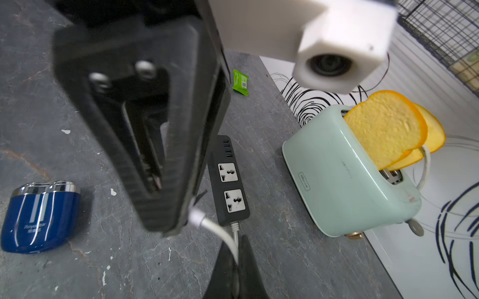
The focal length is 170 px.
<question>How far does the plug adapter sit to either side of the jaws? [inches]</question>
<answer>left by 0.8 inches</answer>
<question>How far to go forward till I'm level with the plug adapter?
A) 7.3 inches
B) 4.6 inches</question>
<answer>A) 7.3 inches</answer>
